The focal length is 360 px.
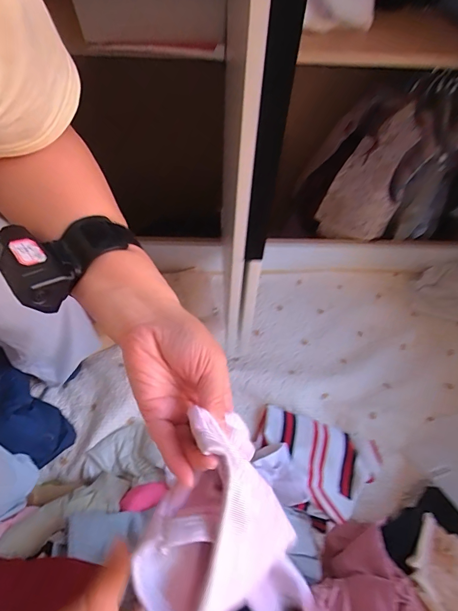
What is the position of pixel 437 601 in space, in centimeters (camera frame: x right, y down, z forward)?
(33.9, 48.1, 59.3)

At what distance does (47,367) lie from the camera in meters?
0.81

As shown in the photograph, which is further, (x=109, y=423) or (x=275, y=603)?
(x=109, y=423)

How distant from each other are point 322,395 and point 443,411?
0.29 meters

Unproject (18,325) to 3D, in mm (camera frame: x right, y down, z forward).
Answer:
(-362, 35, 627)

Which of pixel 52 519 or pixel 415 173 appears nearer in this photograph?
pixel 52 519

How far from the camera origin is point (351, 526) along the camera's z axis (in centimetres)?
74.2

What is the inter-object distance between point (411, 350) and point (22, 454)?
3.191ft

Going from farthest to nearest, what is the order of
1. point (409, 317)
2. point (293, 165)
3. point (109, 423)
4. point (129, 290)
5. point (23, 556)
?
point (293, 165)
point (409, 317)
point (109, 423)
point (23, 556)
point (129, 290)

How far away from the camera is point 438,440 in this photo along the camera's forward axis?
838mm

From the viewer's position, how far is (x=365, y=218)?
1028mm

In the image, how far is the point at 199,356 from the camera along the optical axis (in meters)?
0.26

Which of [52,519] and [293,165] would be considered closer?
[52,519]

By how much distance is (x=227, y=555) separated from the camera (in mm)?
242

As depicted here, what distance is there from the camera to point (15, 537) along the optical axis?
25.90 inches

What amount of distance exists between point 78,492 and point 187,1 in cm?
93.7

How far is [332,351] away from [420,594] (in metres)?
0.52

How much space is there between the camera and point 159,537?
221 mm

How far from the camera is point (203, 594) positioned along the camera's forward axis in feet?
0.70

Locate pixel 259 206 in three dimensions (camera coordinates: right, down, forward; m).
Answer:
(0.117, -0.381, 1.408)

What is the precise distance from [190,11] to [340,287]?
2.539ft

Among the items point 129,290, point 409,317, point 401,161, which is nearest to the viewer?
point 129,290

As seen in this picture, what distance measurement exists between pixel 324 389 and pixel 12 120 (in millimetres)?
854
